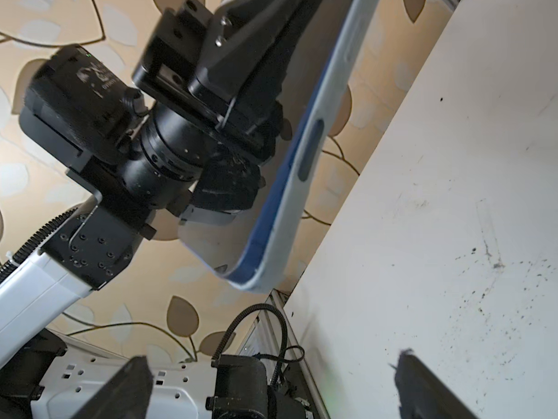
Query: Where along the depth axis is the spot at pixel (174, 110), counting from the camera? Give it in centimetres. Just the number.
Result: 17.1
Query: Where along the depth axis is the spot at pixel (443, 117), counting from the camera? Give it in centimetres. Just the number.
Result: 49.3
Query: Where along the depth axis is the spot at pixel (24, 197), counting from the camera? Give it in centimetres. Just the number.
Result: 57.3
